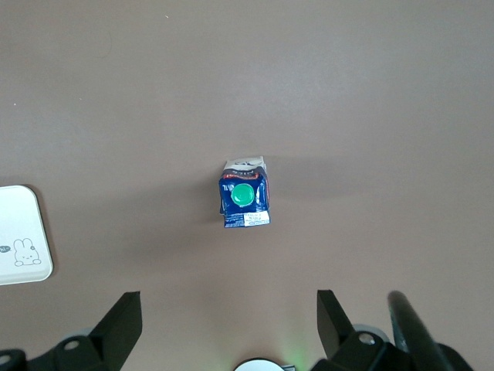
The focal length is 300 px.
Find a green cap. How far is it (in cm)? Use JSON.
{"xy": [242, 193], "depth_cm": 43.0}
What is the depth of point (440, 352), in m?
0.100
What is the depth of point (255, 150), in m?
0.620
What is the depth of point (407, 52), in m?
0.583
